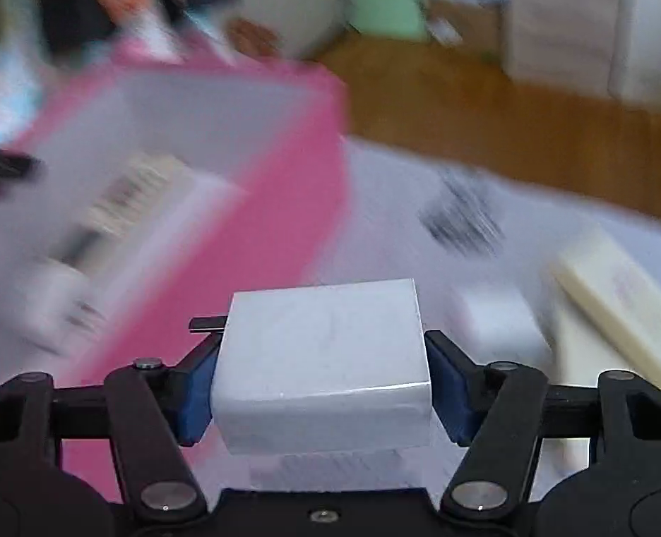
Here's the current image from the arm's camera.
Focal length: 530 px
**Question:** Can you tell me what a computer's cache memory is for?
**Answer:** It keeps frequently used data close to the processor so it can be reached faster.

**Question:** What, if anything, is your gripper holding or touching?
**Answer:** A white rectangular box

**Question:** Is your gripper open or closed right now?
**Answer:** Closed around an object

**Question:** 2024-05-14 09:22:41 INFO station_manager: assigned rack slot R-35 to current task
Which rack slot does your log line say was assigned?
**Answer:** R-35

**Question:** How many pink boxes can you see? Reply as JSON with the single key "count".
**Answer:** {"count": 1}

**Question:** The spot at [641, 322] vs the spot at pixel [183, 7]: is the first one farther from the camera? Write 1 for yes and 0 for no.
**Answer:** 0

